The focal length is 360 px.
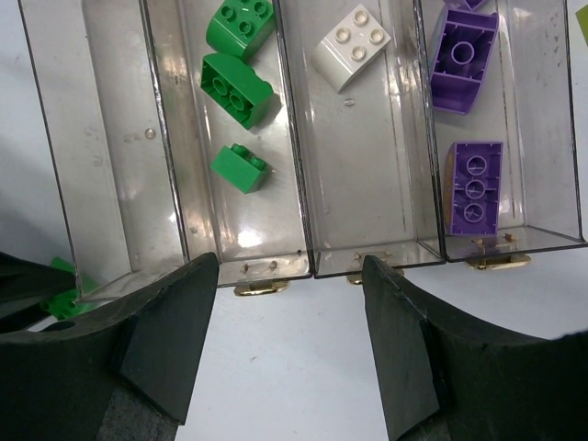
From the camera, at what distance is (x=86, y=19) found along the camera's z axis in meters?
0.28

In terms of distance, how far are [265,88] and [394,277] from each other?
17.4 cm

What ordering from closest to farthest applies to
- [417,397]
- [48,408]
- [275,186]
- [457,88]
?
[48,408] < [417,397] < [457,88] < [275,186]

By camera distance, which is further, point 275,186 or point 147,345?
point 275,186

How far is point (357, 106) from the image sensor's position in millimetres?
267

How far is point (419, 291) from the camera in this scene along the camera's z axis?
0.336 feet

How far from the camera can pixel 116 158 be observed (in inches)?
11.33

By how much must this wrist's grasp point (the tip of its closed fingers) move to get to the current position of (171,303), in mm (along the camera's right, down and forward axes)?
(-31, 5, -49)

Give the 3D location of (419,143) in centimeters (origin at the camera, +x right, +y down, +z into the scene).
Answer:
(8.0, -5.1, 24.5)

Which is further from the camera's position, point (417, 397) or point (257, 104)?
point (257, 104)

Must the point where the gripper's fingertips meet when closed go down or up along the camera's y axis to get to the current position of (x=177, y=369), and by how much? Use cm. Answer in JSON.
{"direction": "down", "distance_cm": 2.6}

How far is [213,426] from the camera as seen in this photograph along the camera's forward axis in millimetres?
313

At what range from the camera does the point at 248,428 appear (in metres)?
0.31

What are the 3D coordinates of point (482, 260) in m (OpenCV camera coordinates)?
(0.113, 0.026, 0.223)

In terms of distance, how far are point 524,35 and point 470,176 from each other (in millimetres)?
103

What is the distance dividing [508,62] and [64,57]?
336 mm

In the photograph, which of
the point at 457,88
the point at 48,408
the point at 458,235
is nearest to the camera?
the point at 48,408

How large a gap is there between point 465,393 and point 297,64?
0.836 ft

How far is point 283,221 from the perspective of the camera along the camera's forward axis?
28.4 cm

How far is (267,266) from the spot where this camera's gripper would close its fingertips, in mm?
113

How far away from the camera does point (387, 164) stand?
0.27 metres

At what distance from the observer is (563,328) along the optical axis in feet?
0.90

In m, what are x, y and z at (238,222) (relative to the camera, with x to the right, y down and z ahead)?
(-0.050, 0.003, 0.287)

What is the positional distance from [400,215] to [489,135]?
0.09 metres

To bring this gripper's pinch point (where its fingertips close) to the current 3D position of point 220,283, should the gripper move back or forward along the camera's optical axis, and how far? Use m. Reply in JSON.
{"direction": "forward", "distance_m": 0.091}

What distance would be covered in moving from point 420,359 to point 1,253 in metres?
0.30

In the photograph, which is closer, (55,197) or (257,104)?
(257,104)
